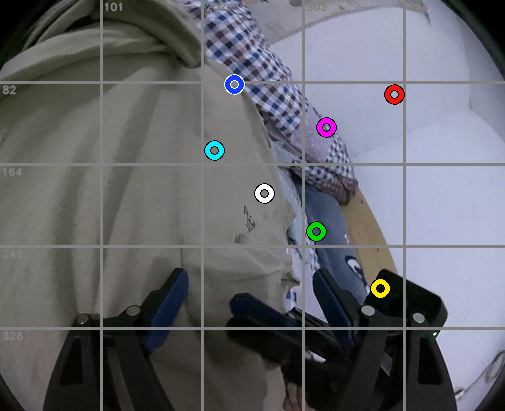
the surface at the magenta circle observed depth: 90.4 cm.
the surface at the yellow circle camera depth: 15.2 cm.
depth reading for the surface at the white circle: 38.1 cm.
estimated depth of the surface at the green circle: 87.2 cm.
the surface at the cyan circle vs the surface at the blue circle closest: The surface at the cyan circle.
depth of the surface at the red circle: 92.1 cm.
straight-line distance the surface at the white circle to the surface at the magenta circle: 78.6 cm.
